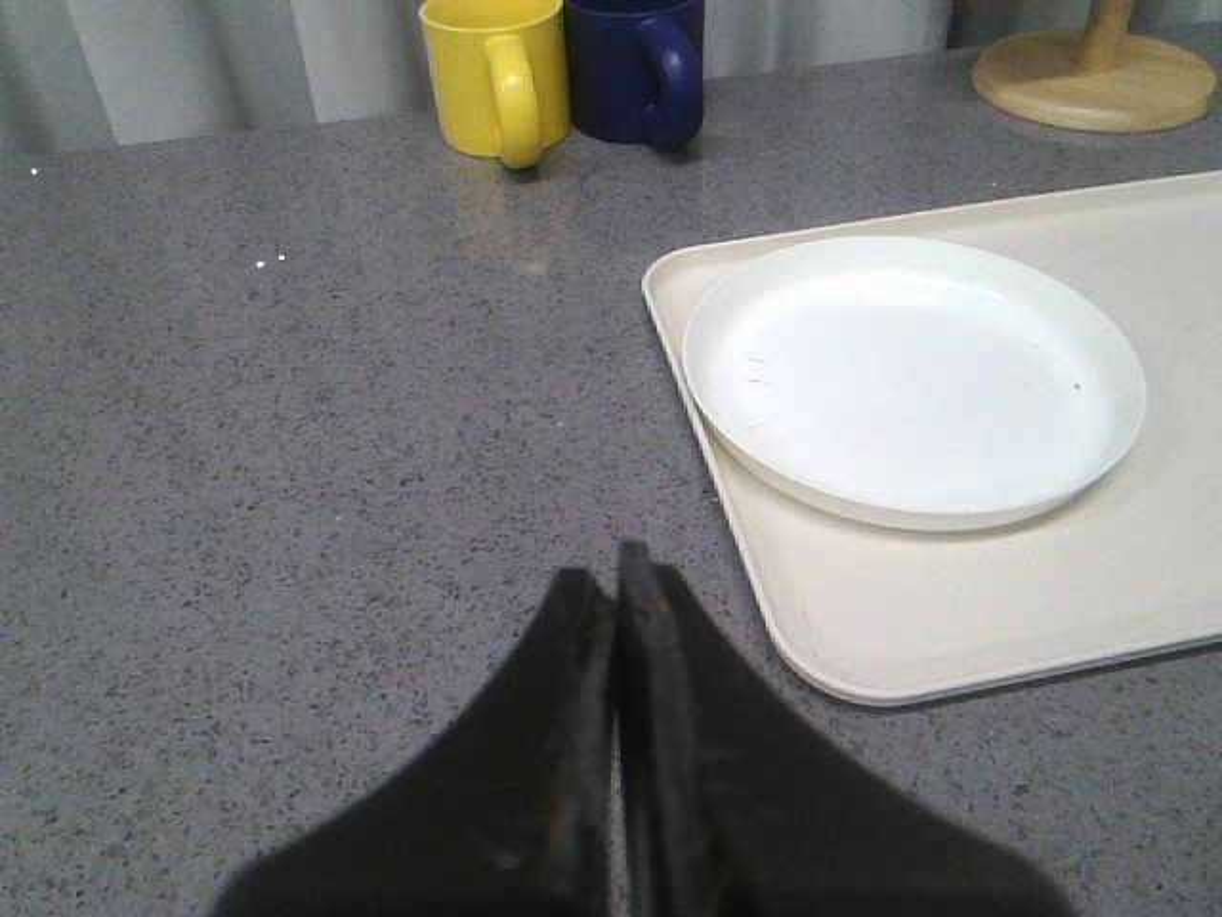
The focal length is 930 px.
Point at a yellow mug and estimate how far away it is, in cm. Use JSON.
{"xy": [499, 67], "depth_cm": 53.4}
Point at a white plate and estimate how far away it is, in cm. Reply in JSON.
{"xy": [909, 383], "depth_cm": 40.5}
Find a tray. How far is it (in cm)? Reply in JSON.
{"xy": [884, 616], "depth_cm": 31.8}
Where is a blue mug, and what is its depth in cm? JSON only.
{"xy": [634, 48], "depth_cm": 55.6}
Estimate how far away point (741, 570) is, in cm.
33.6
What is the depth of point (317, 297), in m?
0.484
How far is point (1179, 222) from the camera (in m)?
0.493
